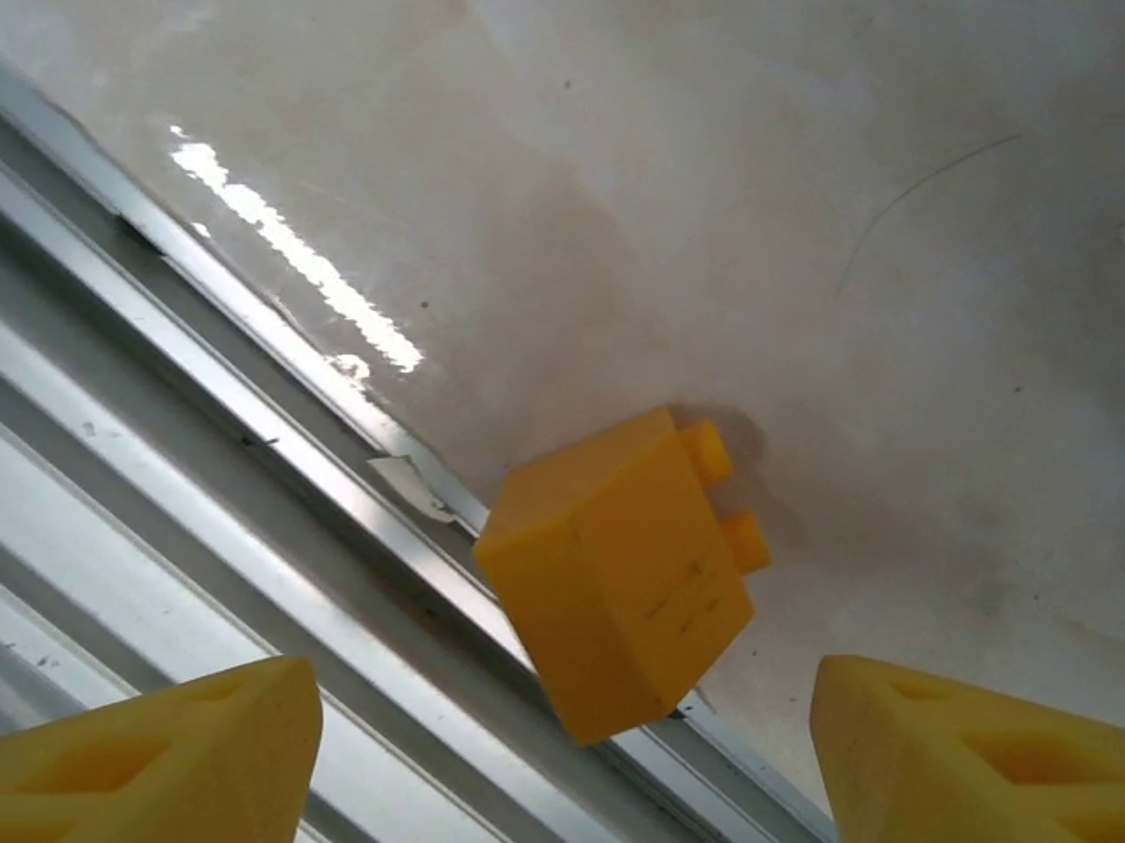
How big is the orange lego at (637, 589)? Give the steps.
Actual size ≈ 3.9 cm
Edge pixels: (575, 445), (684, 695)
Size in pixels = √((684 - 575)² + (695 - 445)²) = 273 px
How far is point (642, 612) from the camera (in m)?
0.089
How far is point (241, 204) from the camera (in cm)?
10.7
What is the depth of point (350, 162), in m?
0.104
